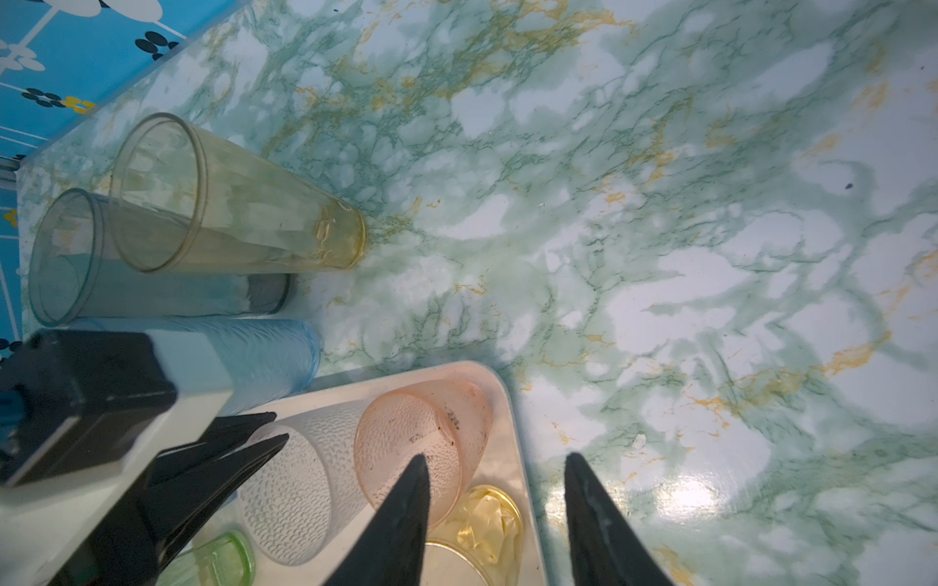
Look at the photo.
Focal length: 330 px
gripper approach distance the tall amber faceted tumbler at <210, 210> (mm):
113
the cream-white plastic tray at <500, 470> depth (mm):
250
gripper-frame vertical shift to the tall amber faceted tumbler at <210, 210> (mm; use signs: + is down):
-42
